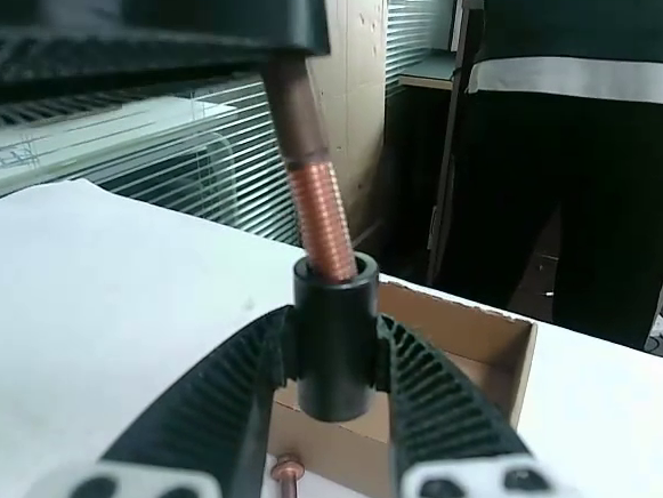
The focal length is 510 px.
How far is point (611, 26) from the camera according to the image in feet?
2.256

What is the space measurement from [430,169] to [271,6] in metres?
2.092

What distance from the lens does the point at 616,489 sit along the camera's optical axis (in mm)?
320

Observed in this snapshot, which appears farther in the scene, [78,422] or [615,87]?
[615,87]

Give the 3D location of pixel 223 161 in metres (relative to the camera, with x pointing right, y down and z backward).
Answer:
(-0.233, -0.188, -1.118)

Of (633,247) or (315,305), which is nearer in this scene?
(315,305)

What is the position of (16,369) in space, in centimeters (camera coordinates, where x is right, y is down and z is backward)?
(-24.4, 9.3, -40.9)

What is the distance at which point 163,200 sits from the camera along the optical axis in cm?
102.9

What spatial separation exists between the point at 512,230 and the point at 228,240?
580mm

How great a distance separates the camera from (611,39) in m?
0.694

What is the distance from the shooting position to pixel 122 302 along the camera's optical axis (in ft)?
1.612

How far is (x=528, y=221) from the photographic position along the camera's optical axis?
945mm

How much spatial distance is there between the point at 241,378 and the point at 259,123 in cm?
110.5

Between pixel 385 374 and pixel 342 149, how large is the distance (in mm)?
1296

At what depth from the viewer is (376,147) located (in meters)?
1.578

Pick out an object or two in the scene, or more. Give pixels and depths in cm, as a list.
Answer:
- short black cylindrical sleeve (336, 315): 13.3 cm
- box wall (514, 339): 39.9 cm

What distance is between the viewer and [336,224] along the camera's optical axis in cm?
13.4

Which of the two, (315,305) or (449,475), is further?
(315,305)
